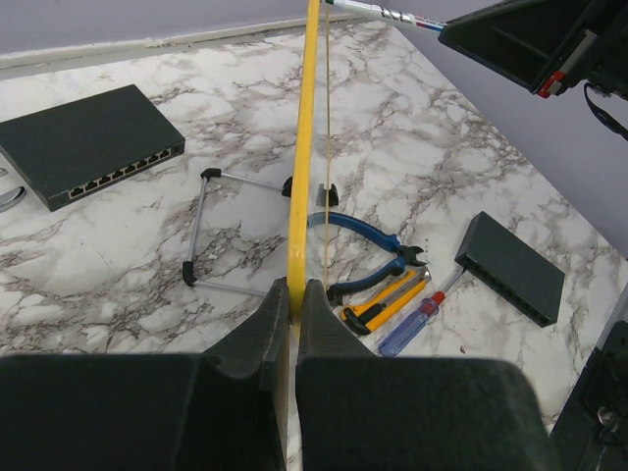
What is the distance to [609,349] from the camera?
56.3 centimetres

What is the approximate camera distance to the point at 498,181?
680mm

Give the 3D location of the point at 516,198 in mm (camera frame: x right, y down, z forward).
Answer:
(351, -73, 673)

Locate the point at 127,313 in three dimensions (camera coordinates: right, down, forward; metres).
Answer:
(-0.177, 0.068, 0.356)

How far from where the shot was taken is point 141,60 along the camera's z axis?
1.710 ft

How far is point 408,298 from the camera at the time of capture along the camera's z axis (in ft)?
1.51

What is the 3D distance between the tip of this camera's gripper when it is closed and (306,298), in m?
0.03

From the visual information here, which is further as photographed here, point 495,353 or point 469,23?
point 495,353

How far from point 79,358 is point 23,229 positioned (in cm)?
41.6

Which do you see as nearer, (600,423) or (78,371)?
(78,371)

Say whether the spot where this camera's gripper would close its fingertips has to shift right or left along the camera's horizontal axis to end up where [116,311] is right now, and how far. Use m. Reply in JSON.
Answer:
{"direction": "left", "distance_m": 0.180}

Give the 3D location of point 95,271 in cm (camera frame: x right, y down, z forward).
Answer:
(-21.2, 3.0, 36.5)

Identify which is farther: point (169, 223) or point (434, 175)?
point (434, 175)

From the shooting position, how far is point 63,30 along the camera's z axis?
47.5 centimetres

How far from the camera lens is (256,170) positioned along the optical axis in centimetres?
49.5

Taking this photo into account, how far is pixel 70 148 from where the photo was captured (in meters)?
0.40

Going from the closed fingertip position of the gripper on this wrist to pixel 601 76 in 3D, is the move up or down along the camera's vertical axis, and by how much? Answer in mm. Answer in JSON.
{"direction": "up", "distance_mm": 139}

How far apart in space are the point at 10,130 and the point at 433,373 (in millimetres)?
488

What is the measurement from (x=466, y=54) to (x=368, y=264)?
26.3cm

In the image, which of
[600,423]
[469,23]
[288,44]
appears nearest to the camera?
[469,23]

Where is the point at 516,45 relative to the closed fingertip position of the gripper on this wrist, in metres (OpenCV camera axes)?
(0.154, -0.163, 0.132)

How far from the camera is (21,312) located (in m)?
0.33

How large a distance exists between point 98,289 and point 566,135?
80.4cm

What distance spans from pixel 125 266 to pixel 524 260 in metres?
0.53

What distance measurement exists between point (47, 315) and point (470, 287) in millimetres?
488

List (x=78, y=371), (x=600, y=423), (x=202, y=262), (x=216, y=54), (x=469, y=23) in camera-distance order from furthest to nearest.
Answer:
(x=216, y=54), (x=600, y=423), (x=202, y=262), (x=469, y=23), (x=78, y=371)

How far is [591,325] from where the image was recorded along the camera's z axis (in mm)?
579
